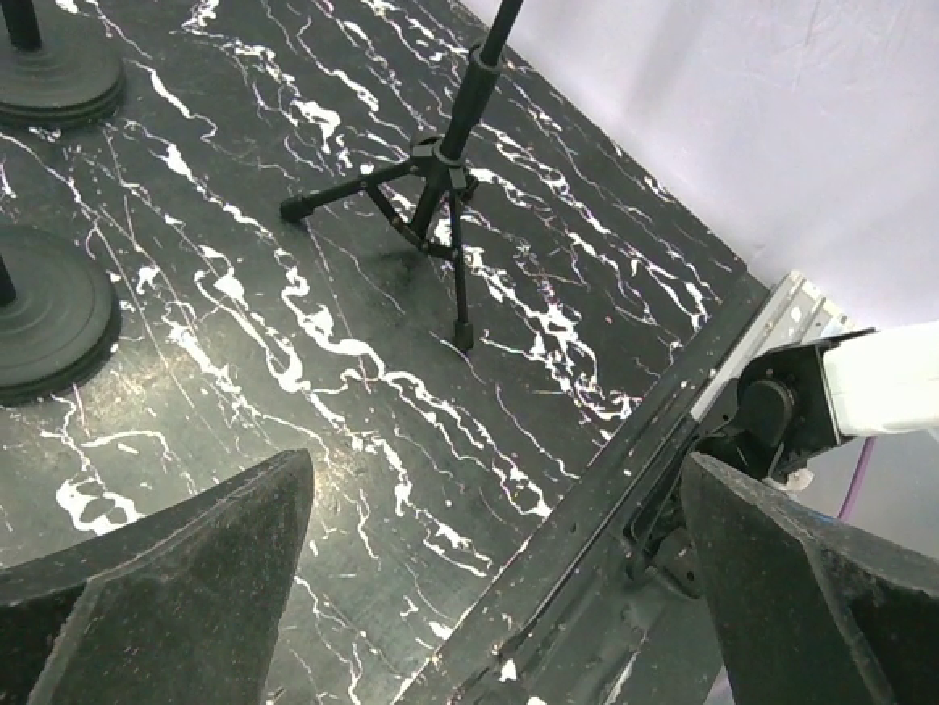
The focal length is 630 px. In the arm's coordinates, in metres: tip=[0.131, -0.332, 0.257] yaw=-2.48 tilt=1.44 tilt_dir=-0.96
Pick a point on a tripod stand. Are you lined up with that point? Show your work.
Tripod stand: at (436, 160)
Going straight down, the gripper lands at: (321, 643)
Gap right in the image ≈ 0.011 m
Gap up in the image ≈ 0.274 m
Image right, in the arm's axes = (cos(yaw), sin(yaw)) = (cos(-2.48), sin(-2.48)) = (-0.789, -0.614)
Image up, in the arm's axes = (-sin(yaw), cos(yaw)) = (0.614, -0.789)
Move = gap right * image right + gap up * image up = 0.011 * (-0.789, -0.614) + 0.274 * (0.614, -0.789) = (0.160, -0.223) m
Goal = tip + move = (0.131, -0.332) + (0.160, -0.223) = (0.291, -0.555) m
Length of the move = sqrt(0.160^2 + (-0.223)^2) = 0.274 m
Lined up (within 0.02 m)? 0.274 >= 0.02, so no
